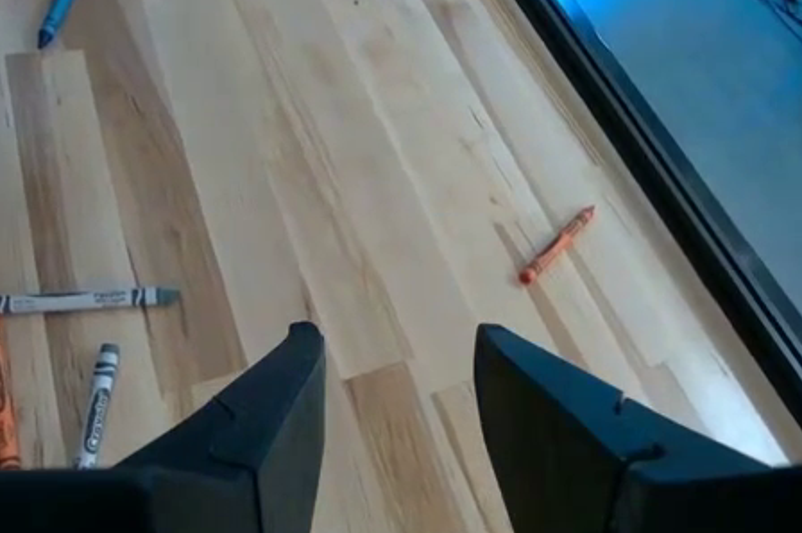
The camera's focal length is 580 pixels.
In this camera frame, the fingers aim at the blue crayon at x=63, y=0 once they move up.
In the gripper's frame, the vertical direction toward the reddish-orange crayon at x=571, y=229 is down.
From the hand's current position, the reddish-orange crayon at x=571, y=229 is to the right.
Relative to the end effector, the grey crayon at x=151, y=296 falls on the left.
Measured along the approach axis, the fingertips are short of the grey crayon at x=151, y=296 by 0.171 m.
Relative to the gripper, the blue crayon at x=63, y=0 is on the left.
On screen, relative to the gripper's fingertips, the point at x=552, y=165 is higher.
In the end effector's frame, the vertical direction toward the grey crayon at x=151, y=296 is down.
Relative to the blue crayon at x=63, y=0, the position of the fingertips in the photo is lower.
